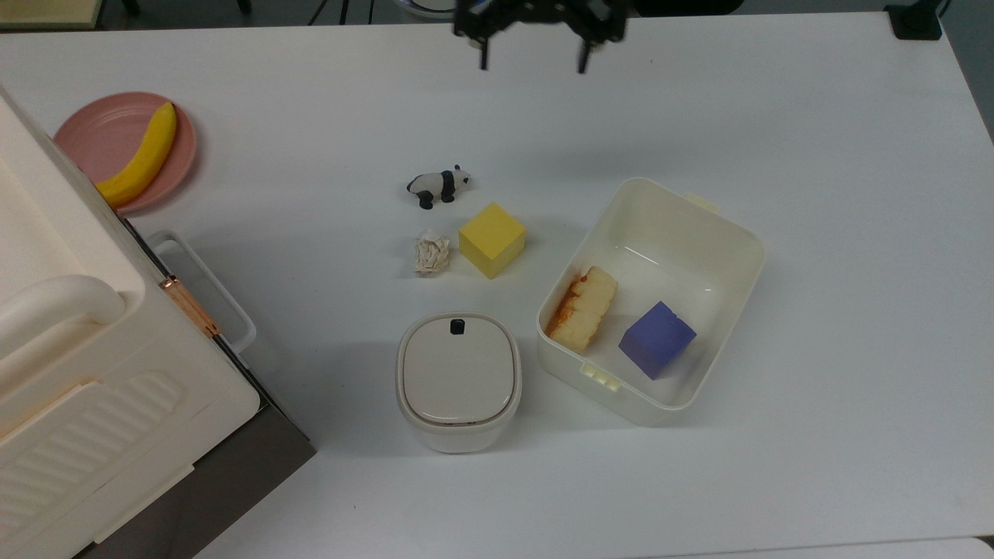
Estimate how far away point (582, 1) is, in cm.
57.5
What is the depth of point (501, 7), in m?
0.602
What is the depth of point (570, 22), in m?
0.588
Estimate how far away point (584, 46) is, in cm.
62.3
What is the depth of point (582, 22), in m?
0.590
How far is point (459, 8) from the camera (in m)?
0.582
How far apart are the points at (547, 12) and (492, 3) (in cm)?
5.1
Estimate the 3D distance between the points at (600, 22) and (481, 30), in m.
0.106
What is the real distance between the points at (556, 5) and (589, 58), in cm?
8.4
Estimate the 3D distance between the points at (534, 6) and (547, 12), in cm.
1.4
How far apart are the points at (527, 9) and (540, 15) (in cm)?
2.0
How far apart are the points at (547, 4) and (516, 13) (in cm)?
2.7
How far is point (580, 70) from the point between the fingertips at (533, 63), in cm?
4.6
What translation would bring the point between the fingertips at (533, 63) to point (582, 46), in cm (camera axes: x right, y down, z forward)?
4.4, -0.8, -2.1
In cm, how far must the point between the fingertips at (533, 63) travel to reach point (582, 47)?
5.0
